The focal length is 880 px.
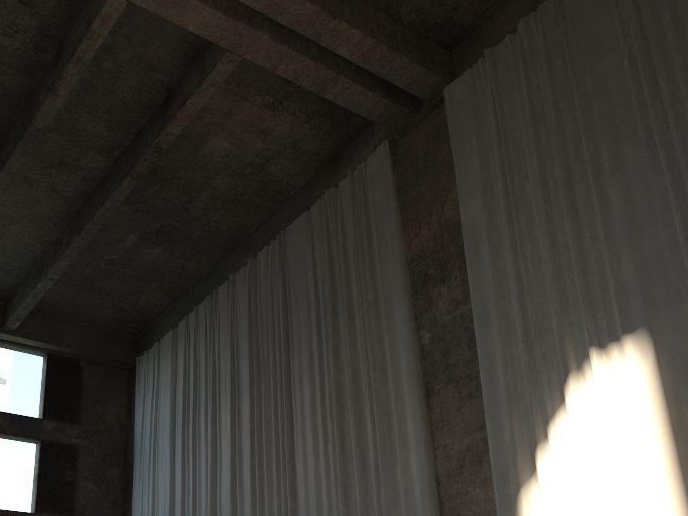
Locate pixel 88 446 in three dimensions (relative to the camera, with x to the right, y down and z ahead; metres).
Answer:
(-4.79, 3.52, 16.35)

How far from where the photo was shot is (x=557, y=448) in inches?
319

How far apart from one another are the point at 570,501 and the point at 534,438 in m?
0.75

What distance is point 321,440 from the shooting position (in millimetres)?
11305

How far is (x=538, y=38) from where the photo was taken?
1015cm

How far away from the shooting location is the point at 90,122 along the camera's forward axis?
12.6 meters

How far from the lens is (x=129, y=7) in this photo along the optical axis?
1098cm

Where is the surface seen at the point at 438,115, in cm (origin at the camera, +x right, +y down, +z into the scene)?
(121, -178, 1159)

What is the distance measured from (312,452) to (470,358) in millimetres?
2843

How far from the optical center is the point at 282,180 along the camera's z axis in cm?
1382

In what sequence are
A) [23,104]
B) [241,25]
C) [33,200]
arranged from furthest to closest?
[33,200] → [23,104] → [241,25]

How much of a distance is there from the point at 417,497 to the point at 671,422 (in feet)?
10.7

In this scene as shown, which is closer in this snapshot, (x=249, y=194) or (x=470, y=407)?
(x=470, y=407)

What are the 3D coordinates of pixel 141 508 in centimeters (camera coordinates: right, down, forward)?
(-357, 438, 1515)

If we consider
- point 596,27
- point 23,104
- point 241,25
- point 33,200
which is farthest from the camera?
point 33,200

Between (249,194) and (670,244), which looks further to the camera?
(249,194)

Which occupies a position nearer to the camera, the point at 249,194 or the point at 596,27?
the point at 596,27

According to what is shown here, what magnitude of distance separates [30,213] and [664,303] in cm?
1012

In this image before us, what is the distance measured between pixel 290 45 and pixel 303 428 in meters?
4.81

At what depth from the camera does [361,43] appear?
10.9m

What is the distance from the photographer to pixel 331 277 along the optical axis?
482 inches

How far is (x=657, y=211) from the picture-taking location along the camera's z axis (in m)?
8.07

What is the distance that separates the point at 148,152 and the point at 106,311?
18.0ft
